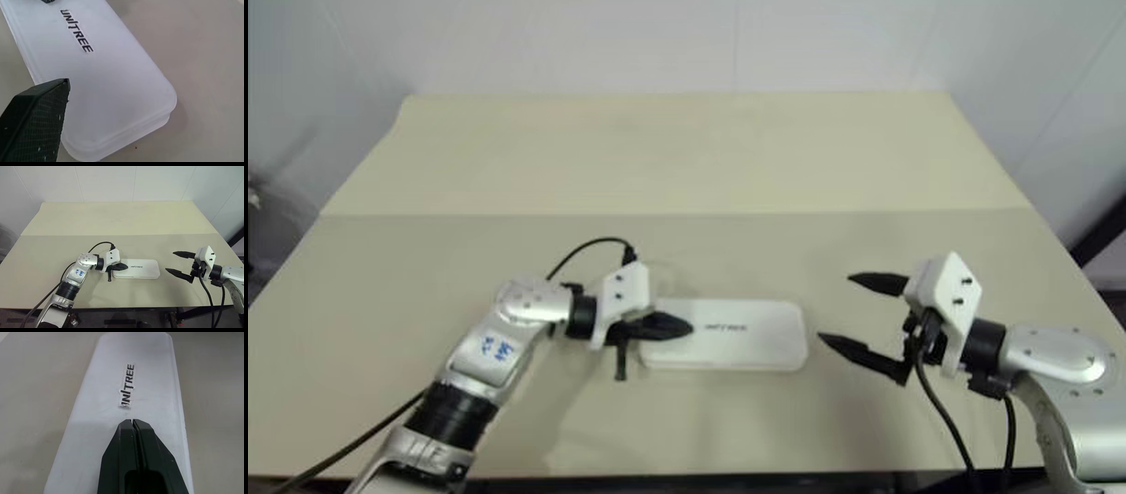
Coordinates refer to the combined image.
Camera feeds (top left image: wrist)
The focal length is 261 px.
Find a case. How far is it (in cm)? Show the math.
Pixel: (96, 70)
Opposite edges: (31, 76), (129, 30)
Apparent size = sqrt((129 - 31)**2 + (76 - 30)**2) = 108 px
Physical size ~ 8.1 cm
Depth = focal length * physical size / apparent size = 261 * 8.1 / 108 = 19.6 cm
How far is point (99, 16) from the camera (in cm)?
21.8
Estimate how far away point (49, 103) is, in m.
0.080
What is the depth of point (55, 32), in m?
0.200
